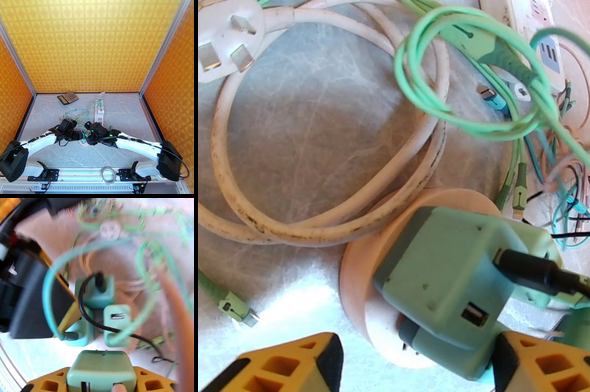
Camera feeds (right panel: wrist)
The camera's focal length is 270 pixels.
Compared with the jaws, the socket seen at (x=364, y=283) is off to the left.
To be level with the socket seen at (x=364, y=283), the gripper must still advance 0.8 in.
